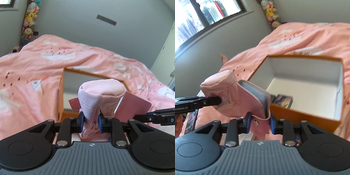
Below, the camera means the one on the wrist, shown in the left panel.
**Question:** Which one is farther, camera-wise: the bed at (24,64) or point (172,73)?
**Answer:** point (172,73)

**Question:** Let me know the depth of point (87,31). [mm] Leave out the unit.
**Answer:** 1793

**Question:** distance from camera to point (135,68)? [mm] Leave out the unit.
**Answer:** 1156

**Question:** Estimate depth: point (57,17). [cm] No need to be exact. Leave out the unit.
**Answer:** 155

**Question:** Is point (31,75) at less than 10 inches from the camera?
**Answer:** No

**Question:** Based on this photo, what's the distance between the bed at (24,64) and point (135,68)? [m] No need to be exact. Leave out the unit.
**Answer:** 1.19

